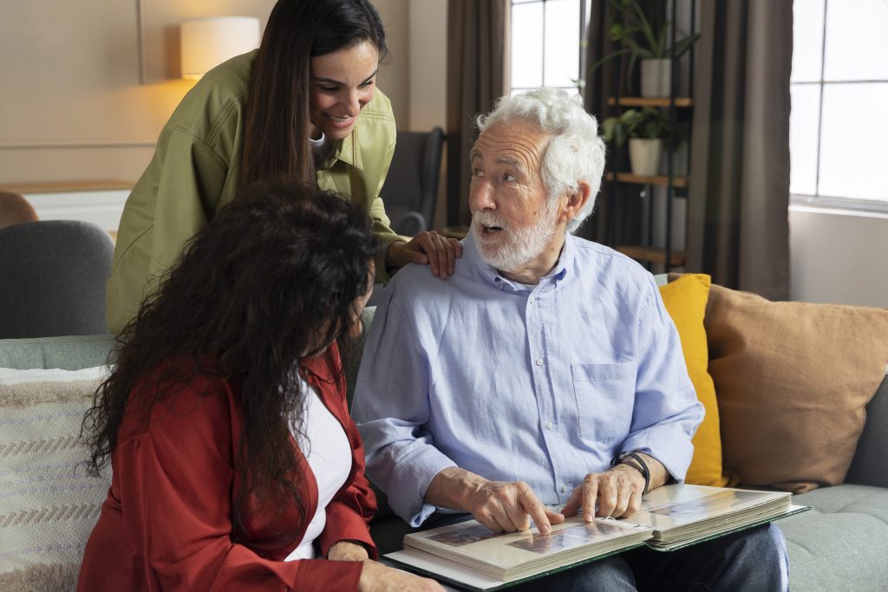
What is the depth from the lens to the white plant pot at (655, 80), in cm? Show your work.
Edge pixels: (655, 58), (655, 98)
Physical span across the line of sight ≈ 18.5 cm
Span in the image = 98 − 58 = 40 px
Focal length ≈ 990 px
Distance = focal length × physical span ÷ span in the image = 990 × 18.5 ÷ 40 = 457.9 cm
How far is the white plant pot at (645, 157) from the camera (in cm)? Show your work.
Edge pixels: (644, 138), (644, 176)
Physical span across the line of sight ≈ 18.4 cm
Span in the image = 176 − 138 = 38 px
Distance = focal length × physical span ÷ span in the image = 990 × 18.4 ÷ 38 = 479.4 cm
